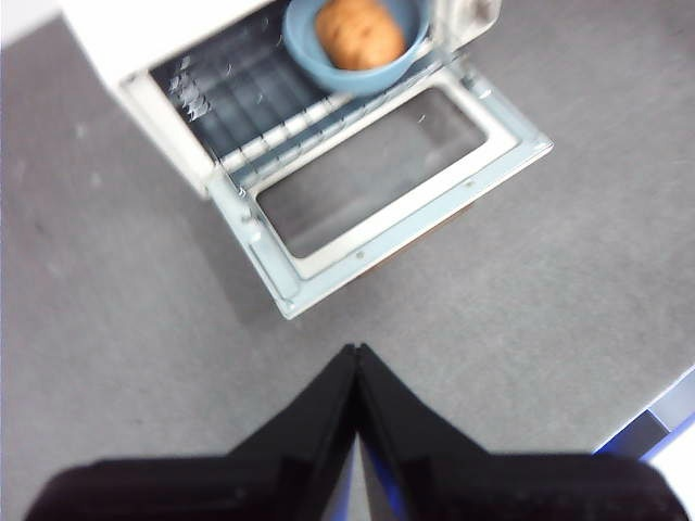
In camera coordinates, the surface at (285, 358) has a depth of 18.2 inches.
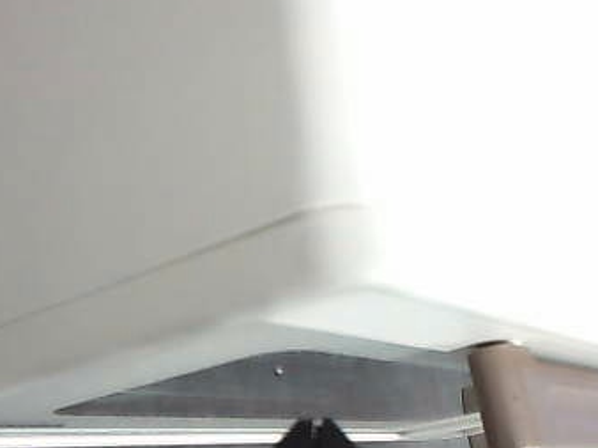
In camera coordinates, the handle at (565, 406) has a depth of 8.1 inches.
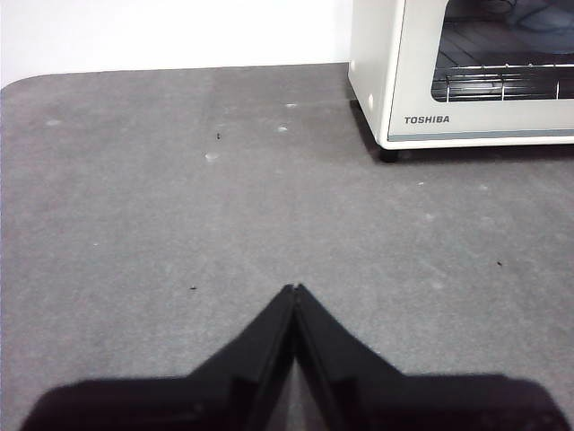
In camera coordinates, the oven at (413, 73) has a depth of 13.6 inches.
